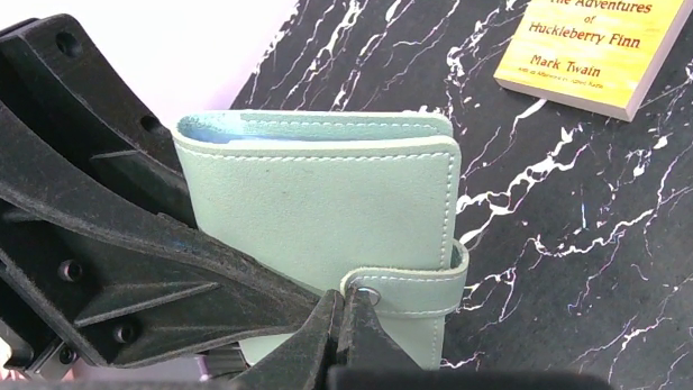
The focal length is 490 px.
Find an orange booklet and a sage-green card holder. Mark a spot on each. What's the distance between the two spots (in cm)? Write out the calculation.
Orange booklet: at (604, 17), depth: about 33.3 cm
Sage-green card holder: at (324, 187), depth: about 12.6 cm
Gap in the image plane: about 22.4 cm
Depth gap = 33.3 - 12.6 = 20.7 cm
Straight-line distance = sqrt(gap in the image plane^2 + depth gap^2) = sqrt(22.4^2 + 20.7^2) = 30.5 cm
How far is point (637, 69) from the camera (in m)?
0.31
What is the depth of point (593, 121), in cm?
34.5
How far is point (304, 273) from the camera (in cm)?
14.7
